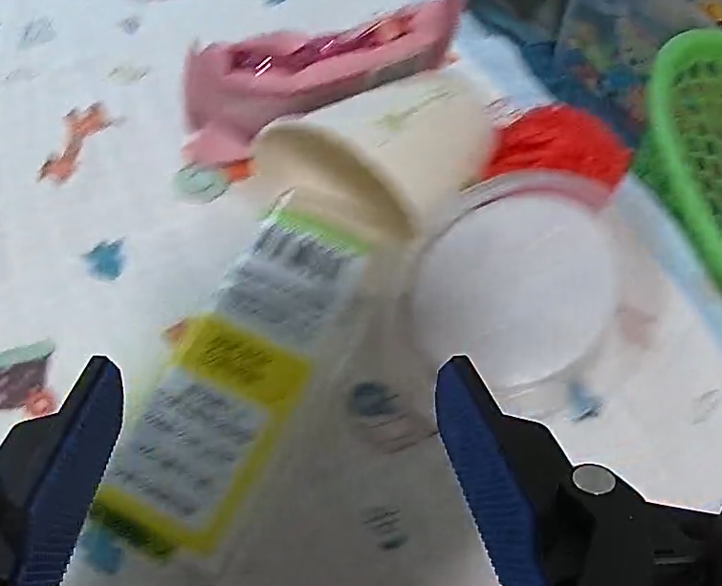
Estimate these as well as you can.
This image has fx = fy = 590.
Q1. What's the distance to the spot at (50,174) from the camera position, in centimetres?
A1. Approximately 22.6 cm.

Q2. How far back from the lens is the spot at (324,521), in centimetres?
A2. Approximately 18.0 cm.

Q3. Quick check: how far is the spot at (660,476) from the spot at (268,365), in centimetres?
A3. Approximately 17.0 cm.

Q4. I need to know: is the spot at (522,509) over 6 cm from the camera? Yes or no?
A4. Yes.

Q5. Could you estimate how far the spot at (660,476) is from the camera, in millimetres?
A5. Approximately 211 mm.

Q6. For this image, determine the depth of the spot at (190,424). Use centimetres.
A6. Approximately 13.3 cm.

